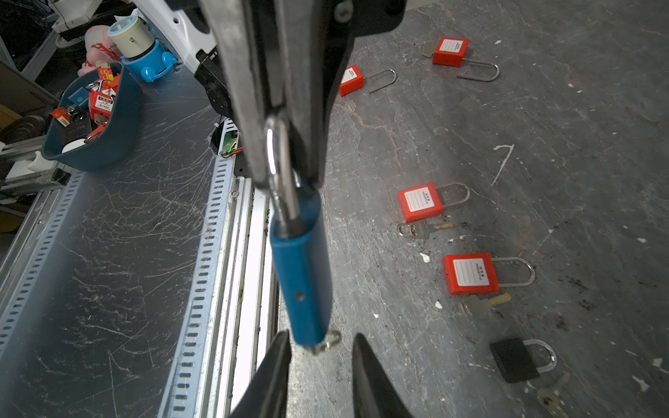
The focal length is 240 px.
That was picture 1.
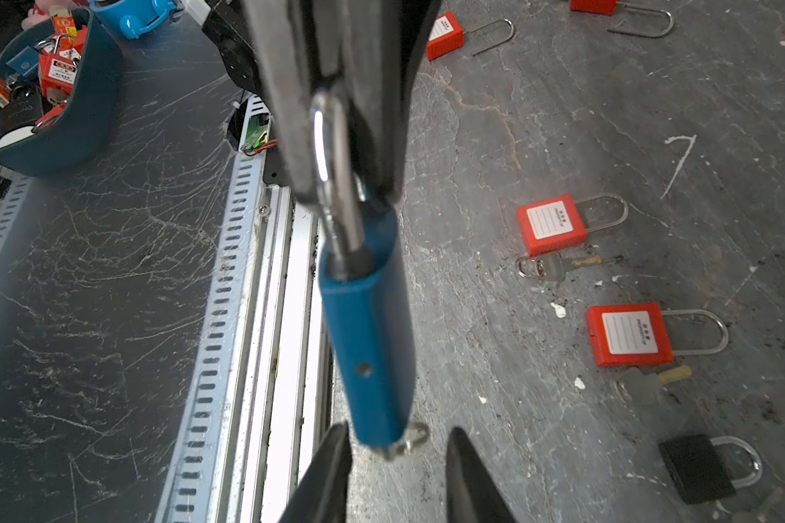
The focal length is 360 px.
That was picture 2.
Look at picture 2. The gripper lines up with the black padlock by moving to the right.
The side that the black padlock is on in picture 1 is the right.
